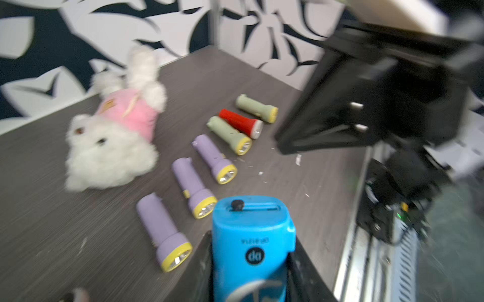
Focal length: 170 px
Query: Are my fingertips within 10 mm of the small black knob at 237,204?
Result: no
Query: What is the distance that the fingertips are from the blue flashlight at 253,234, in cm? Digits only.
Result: 3.4
